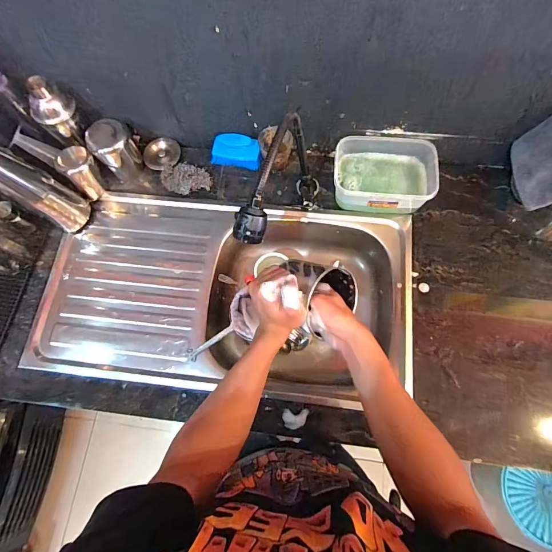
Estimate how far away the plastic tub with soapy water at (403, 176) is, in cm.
71.8
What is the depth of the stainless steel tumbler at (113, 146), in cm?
75.3
